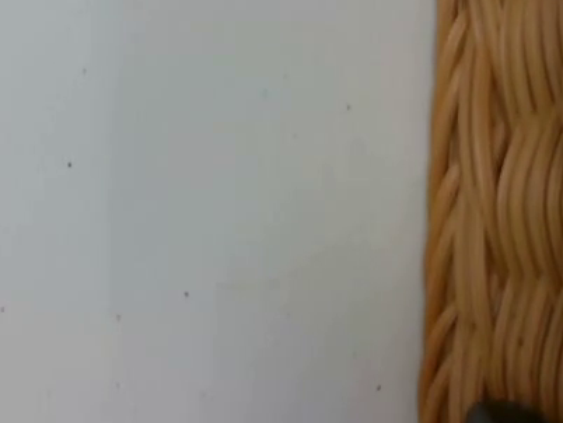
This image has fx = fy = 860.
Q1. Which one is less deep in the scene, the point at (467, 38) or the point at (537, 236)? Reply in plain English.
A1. In the depth comparison of the point at (467, 38) and the point at (537, 236), the closer one is the point at (537, 236).

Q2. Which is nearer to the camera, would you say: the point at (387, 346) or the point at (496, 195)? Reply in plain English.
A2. Weighing the point at (387, 346) against the point at (496, 195) for camera distance, the nearer is the point at (496, 195).

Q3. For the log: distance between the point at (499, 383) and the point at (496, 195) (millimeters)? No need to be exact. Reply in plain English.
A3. The vector from the point at (499, 383) to the point at (496, 195) has a length of 28 millimeters.

